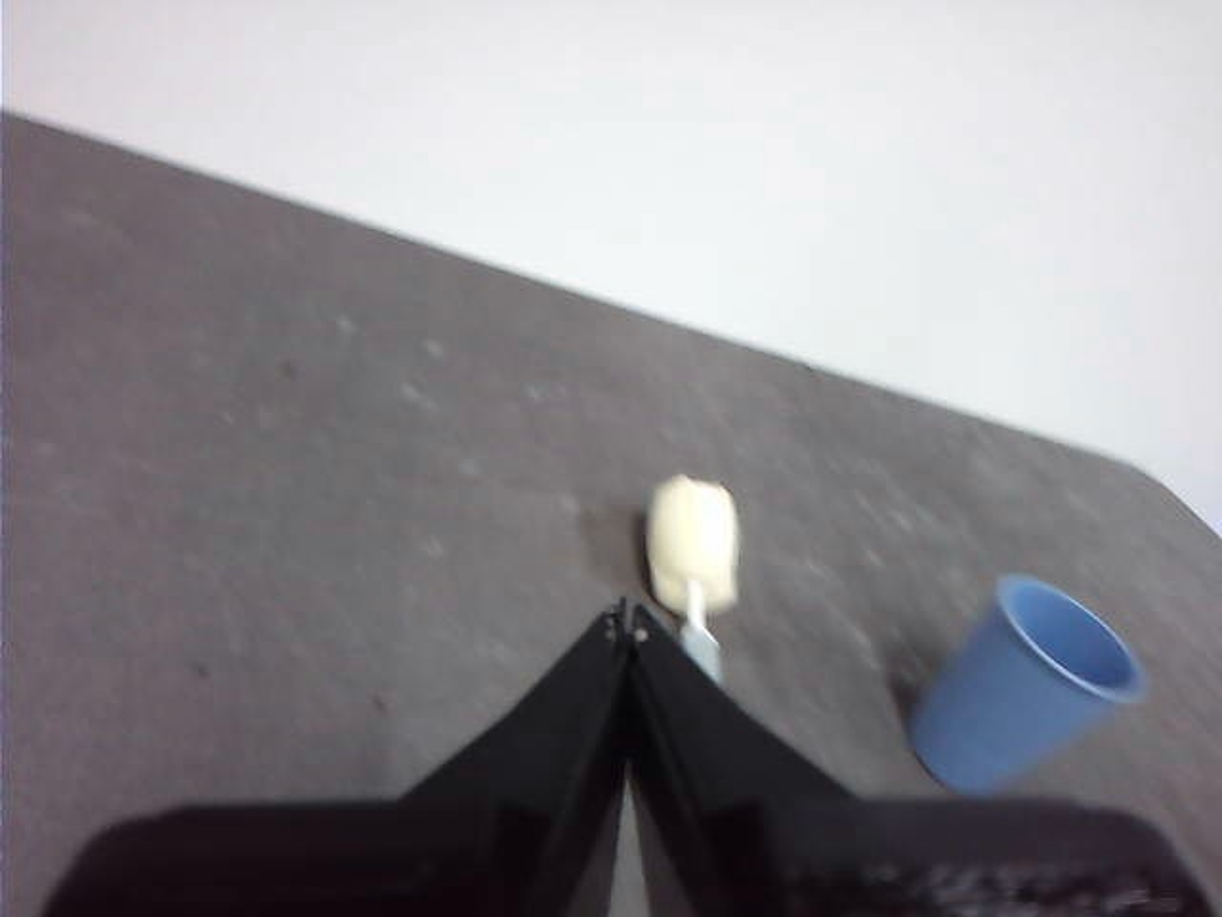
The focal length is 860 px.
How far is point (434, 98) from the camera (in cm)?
71.3
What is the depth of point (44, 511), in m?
0.385
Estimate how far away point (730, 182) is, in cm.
80.0
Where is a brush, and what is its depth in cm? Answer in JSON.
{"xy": [690, 556], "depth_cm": 49.0}
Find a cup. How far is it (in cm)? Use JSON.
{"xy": [1024, 682], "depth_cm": 44.2}
